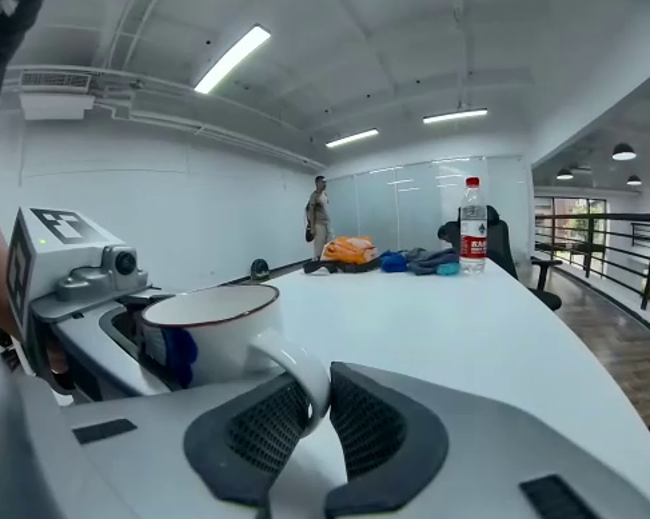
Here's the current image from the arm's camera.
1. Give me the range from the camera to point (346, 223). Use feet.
17.8
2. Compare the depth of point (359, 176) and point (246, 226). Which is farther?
point (359, 176)
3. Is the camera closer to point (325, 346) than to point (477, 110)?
yes
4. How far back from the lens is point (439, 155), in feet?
13.2
